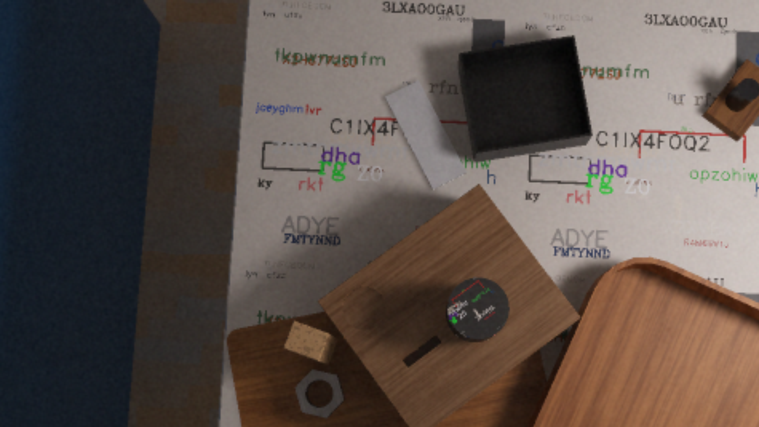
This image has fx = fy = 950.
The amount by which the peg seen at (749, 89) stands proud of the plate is 35 mm.
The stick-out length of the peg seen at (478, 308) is 50 mm.
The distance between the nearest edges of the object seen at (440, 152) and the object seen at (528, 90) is 11 mm.
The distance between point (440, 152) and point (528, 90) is 101 mm.
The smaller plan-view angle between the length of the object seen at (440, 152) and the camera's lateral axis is 63°.
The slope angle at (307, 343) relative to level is 0°.
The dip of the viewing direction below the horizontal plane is 79°.
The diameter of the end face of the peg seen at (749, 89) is 20 mm.
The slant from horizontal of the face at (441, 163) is 0°.
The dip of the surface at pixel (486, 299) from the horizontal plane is 0°.
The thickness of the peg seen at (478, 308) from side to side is 48 mm.
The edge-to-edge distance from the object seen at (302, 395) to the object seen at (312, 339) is 8 mm.
